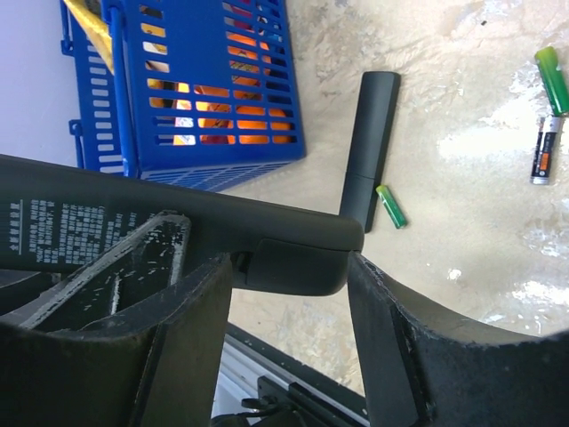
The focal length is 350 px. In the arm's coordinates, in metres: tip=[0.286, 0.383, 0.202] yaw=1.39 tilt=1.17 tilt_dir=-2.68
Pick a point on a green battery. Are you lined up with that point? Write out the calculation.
Green battery: pixel (397, 218)
Going straight down, the gripper lands at: (492, 236)
Error right in the image ≈ -0.077 m
Error up in the image ≈ 0.010 m
Image right, in the arm's axes = (cos(yaw), sin(yaw)) = (cos(1.39), sin(1.39)) = (0.180, 0.984)
Image up, in the arm's axes = (-sin(yaw), cos(yaw)) = (-0.984, 0.180)
Move = error right × image right + error up × image up = -0.077 × (0.180, 0.984) + 0.010 × (-0.984, 0.180) = (-0.024, -0.074) m
Goal = tip + move = (0.286, 0.383) + (-0.024, -0.074) = (0.262, 0.309) m
Length of the move = √((-0.024)² + (-0.074)²) = 0.078 m
Lined up (within 0.02 m)? 0.078 ≥ 0.02, so no
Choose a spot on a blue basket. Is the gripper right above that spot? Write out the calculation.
Blue basket: pixel (226, 48)
Going straight down, the gripper lands at: (492, 236)
Error right in the image ≈ -0.206 m
Error up in the image ≈ 0.177 m
Image right, in the arm's axes = (cos(yaw), sin(yaw)) = (cos(1.39), sin(1.39)) = (0.180, 0.984)
Image up, in the arm's axes = (-sin(yaw), cos(yaw)) = (-0.984, 0.180)
Move = error right × image right + error up × image up = -0.206 × (0.180, 0.984) + 0.177 × (-0.984, 0.180) = (-0.211, -0.171) m
Goal = tip + move = (0.286, 0.383) + (-0.211, -0.171) = (0.075, 0.212) m
Length of the move = √((-0.211)² + (-0.171)²) = 0.272 m
Lined up (within 0.02 m)? 0.272 ≥ 0.02, so no
